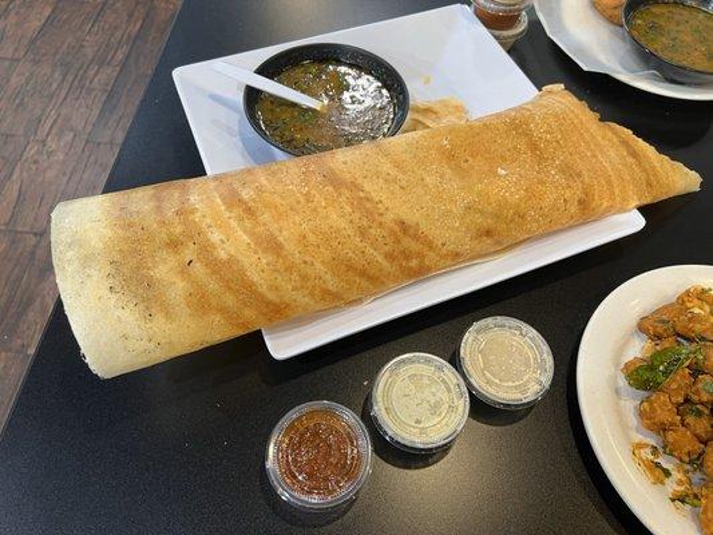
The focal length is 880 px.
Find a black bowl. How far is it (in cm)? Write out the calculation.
Location: (325, 55)
Opposite edges: (245, 88), (400, 76)
Apparent span = √((400 - 245)² + (88 - 76)²) = 155 px
True span ≈ 12.4 cm
Distance from the camera = focal length × true span / apparent span = 880 × 12.4 / 155 = 70.4 cm
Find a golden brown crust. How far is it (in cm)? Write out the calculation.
Location: (336, 226)
Opposite edges: (63, 296), (684, 167)
Apparent span = √((684 - 63)² + (296 - 167)²) = 634 px
True span ≈ 42.1 cm
Distance from the camera = focal length × true span / apparent span = 880 × 42.1 / 634 = 58.4 cm
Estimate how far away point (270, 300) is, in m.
0.574
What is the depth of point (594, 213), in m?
0.636
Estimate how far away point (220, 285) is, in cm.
56.5
